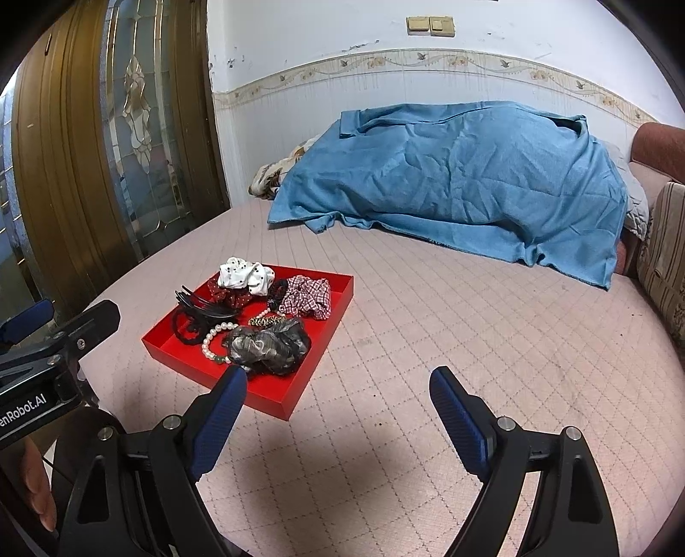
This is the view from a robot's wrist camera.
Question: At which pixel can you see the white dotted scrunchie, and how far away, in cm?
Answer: <246, 274>, 36.1 centimeters

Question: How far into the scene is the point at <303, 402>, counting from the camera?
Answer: That's 25.8 centimeters.

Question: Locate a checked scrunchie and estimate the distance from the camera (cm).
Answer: <308, 296>, 35.8 centimeters

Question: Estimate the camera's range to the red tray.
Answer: Depth: 21.9 centimeters.

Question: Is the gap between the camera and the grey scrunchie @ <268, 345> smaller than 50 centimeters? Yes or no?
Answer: Yes

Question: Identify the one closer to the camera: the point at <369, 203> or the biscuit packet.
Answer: No biscuit packet in view, so I can't say.

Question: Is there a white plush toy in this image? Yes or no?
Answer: No

